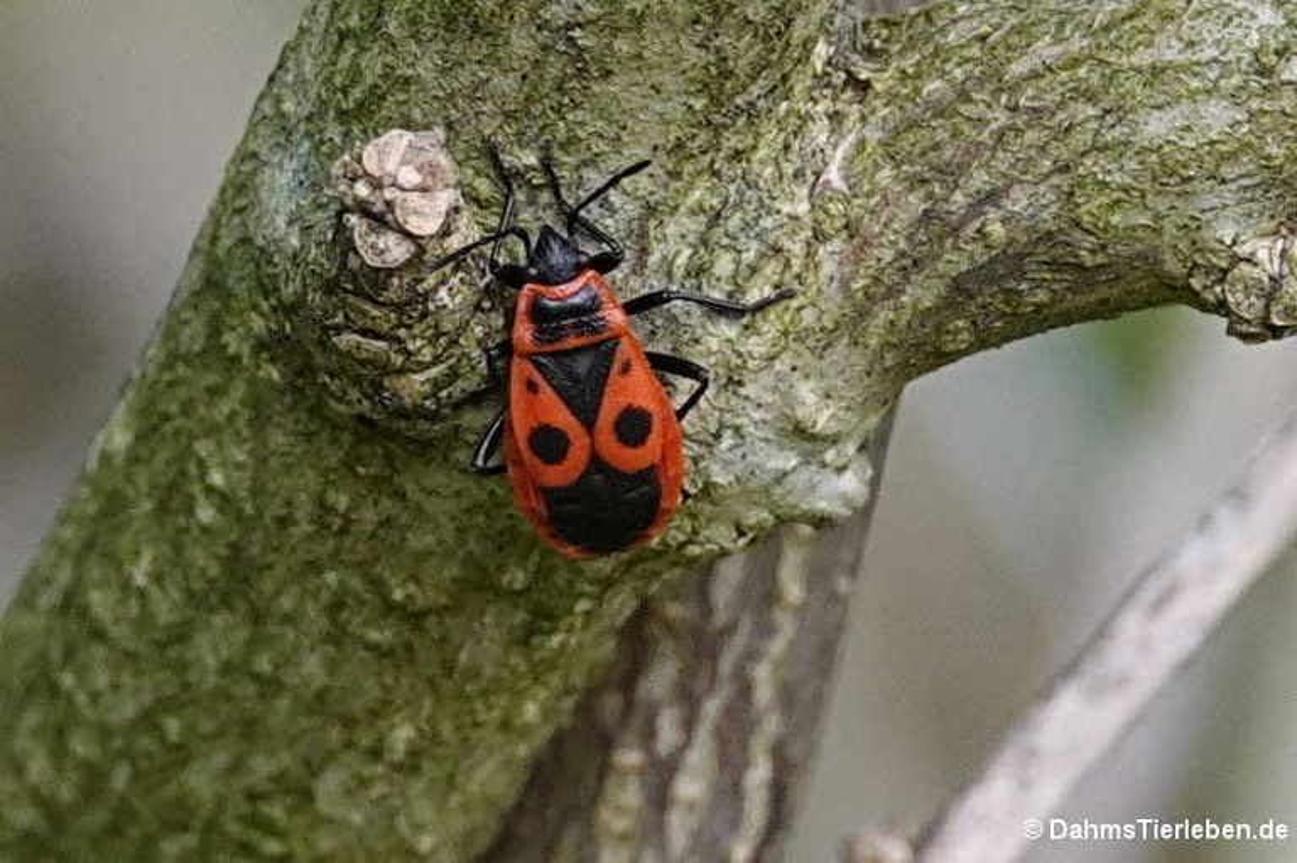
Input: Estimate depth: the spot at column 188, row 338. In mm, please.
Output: 76
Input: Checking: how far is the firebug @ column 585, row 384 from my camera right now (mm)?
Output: 80
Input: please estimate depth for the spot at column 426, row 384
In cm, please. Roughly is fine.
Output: 7
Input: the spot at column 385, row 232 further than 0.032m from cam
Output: Yep.
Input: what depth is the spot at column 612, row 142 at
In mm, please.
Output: 68
